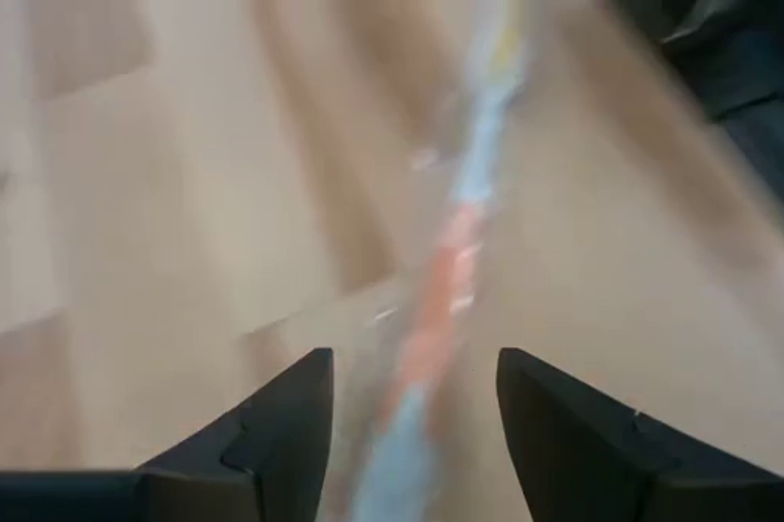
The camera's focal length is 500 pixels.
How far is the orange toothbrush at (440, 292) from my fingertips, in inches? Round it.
About 1 in straight-line.
